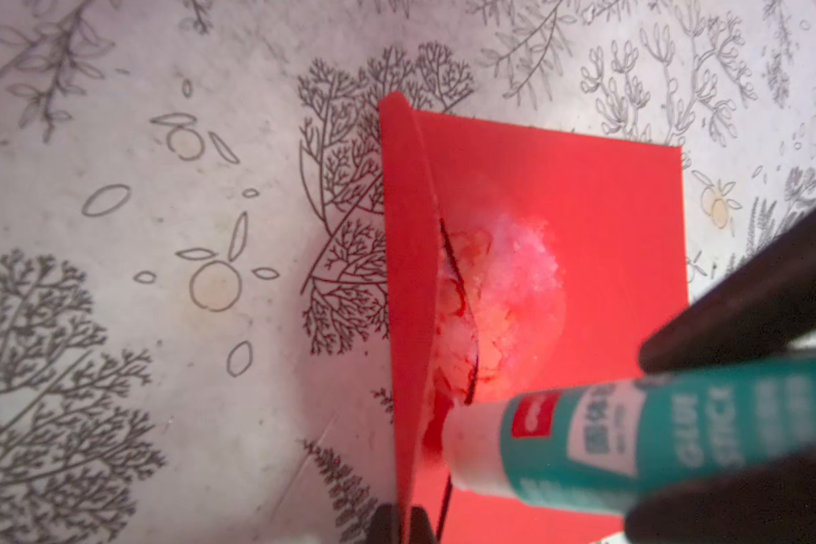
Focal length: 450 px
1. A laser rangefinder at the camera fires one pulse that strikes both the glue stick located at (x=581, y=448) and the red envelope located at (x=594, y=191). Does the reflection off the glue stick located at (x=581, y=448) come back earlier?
yes
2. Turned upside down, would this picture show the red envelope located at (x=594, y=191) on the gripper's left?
yes
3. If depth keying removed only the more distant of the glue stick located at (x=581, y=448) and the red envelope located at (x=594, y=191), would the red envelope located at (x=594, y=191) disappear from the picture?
yes
